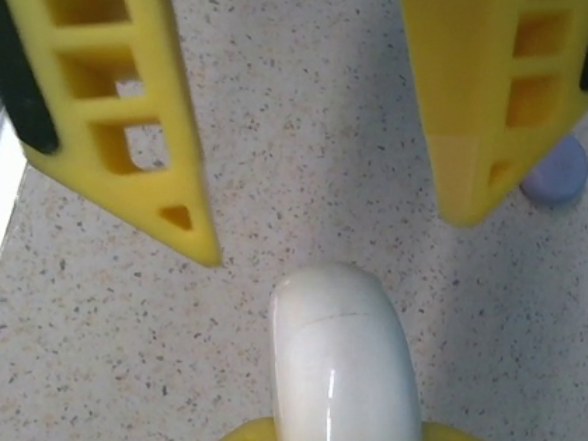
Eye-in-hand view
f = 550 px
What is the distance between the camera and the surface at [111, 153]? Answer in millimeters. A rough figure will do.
98 mm
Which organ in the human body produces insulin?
The pancreas.
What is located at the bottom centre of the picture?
It is a smooth, glossy white object with a rounded end, though its exact identity is unclear.
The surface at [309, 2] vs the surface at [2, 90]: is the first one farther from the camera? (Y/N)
Y
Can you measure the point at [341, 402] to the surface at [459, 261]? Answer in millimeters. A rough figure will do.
291 mm
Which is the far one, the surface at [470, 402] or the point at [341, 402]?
the surface at [470, 402]
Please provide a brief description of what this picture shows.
The yellow fingers of a gripper extend over a pale speckled surface, with a glossy white rounded object at the bottom and part of a purple rounded object at the right.
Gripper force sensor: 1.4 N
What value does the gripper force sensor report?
The gripper force sensor reports 1.4 N.
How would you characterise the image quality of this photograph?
Slightly soft, with adequate lighting.
